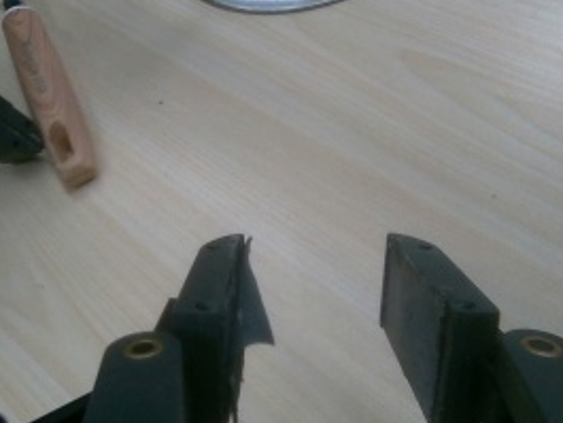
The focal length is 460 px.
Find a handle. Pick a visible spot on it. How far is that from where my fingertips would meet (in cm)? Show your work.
Where the fingertips would meet: pixel (309, 266), depth ≈ 11.2 cm
Handle: pixel (49, 90), depth ≈ 22.5 cm
Forward = object depth - fingertip depth = 22.5 - 11.2 = 11.3 cm
Right of the fingertips ≈ -11.8 cm
Down from the fingertips ≈ -8.0 cm
Straight-line distance = √(forward² + right² + down²) = √(11.3² + (-11.8)² + (-8.0)²) = 18.2 cm
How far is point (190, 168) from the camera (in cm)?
20.8
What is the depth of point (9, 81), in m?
0.253
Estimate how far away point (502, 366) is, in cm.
6.8
